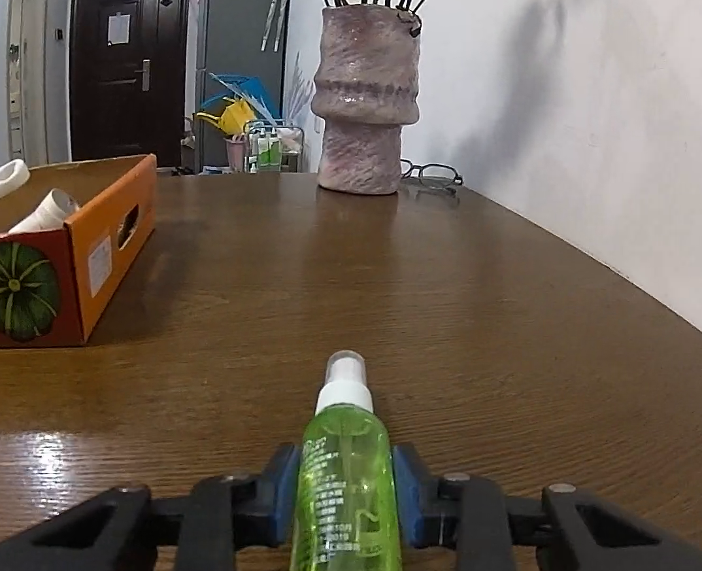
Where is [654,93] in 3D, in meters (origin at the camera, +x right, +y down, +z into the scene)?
(0.279, -0.188, 0.363)

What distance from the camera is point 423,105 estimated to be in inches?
34.99

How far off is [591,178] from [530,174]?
0.118m

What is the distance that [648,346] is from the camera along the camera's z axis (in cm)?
29.2

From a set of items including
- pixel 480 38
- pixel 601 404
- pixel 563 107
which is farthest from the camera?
pixel 480 38

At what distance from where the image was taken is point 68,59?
12.281 feet

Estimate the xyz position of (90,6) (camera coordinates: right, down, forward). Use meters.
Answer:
(-2.437, -2.750, 3.604)

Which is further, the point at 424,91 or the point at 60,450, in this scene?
the point at 424,91

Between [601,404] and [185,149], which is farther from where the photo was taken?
[185,149]

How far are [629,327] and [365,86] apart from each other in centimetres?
38.5

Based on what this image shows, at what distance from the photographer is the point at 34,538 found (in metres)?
0.060

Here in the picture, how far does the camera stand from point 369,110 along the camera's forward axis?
0.544 metres

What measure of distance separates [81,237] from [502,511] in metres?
0.238

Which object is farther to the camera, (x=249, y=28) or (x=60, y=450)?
(x=249, y=28)

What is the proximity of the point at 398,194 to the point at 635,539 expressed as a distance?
0.572m

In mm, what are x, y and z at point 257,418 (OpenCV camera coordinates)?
(-41, 57, 202)

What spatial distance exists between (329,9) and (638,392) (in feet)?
1.690

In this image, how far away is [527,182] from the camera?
0.584m

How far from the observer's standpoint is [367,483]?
11.8cm

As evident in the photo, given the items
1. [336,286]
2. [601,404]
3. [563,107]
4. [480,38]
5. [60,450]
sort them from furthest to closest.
1. [480,38]
2. [563,107]
3. [336,286]
4. [601,404]
5. [60,450]

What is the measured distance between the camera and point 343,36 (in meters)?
0.517

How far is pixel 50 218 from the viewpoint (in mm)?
364

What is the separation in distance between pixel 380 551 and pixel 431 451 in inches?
3.70
